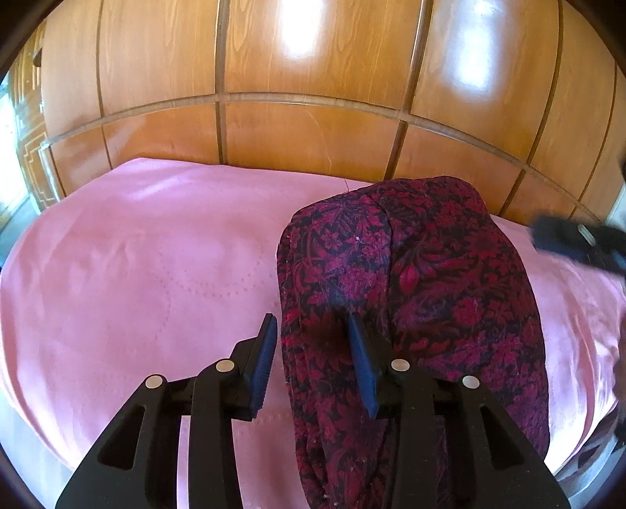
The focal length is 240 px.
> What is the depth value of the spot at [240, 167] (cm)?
50.5
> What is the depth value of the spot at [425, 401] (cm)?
6.1
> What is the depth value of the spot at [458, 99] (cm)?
35.3
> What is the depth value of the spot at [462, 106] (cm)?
36.2
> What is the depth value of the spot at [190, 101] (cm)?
38.9
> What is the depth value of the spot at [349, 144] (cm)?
46.2
